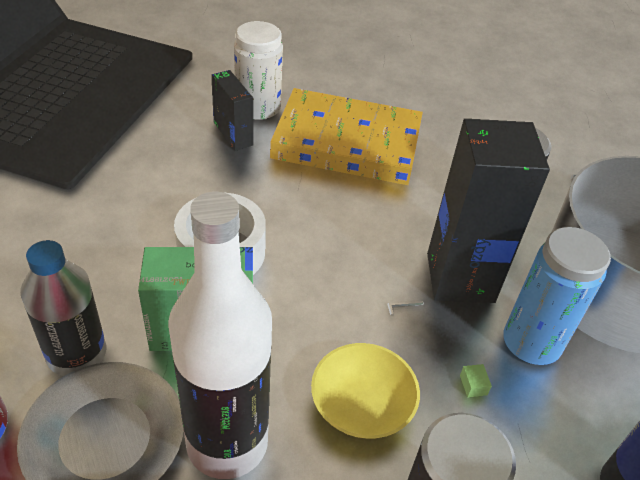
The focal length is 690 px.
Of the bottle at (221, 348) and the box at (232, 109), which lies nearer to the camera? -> The bottle.
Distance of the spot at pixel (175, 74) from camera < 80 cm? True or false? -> False.
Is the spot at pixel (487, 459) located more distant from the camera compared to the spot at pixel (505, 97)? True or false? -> False.
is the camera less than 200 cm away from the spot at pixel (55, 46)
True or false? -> True.
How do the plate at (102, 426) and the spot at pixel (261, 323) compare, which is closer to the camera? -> The spot at pixel (261, 323).
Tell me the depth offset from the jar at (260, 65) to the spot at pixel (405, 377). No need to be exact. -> Approximately -23 cm.
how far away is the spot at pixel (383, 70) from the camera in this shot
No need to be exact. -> Approximately 110 cm.
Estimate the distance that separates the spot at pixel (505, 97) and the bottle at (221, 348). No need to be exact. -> Approximately 75 cm.
